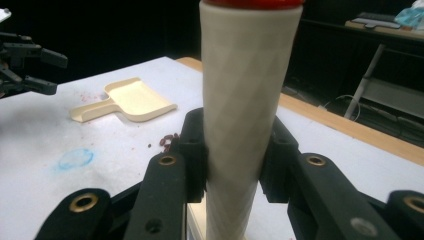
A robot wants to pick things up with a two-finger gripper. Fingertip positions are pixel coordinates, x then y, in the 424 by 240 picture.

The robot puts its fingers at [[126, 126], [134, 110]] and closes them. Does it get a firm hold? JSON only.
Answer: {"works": true}

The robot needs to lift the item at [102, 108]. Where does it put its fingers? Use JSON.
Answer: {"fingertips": [[118, 124], [134, 107]]}

